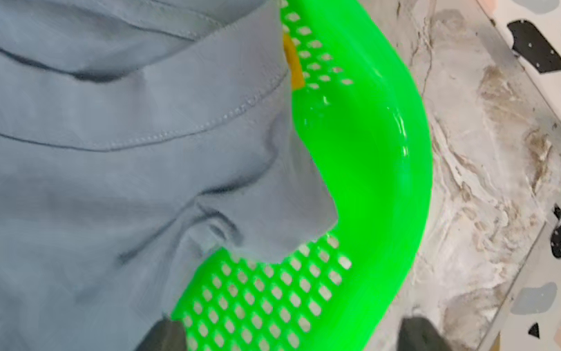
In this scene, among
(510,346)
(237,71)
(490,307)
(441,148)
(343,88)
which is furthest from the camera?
(510,346)

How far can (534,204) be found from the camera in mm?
385

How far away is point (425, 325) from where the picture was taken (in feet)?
0.31

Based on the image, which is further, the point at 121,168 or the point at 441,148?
the point at 441,148

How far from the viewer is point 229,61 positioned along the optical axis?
6.00 inches

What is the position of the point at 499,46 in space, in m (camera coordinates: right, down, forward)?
(0.175, -0.096, 0.354)

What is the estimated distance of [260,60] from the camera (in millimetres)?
156

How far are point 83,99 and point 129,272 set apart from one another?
0.209 feet

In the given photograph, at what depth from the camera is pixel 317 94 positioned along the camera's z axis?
0.701 feet

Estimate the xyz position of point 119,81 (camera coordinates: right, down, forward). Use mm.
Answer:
(-55, -31, 159)

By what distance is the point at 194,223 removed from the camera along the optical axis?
0.591 ft

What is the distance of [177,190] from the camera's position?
0.18 metres

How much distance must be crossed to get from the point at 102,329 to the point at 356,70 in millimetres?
136

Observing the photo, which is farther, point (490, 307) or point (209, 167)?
point (490, 307)

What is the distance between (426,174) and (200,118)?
10.2 centimetres

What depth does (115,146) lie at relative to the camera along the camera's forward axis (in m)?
0.17

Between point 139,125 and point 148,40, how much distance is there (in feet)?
0.09

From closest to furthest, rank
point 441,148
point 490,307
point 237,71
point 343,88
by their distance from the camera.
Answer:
point 237,71 < point 343,88 < point 441,148 < point 490,307

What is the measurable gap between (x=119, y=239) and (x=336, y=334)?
3.63 inches

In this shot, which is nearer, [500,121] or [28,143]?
[28,143]

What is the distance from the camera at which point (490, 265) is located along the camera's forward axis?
0.38 m

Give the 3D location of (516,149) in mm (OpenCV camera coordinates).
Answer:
(187, -21, 365)

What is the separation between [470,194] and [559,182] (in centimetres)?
10.1
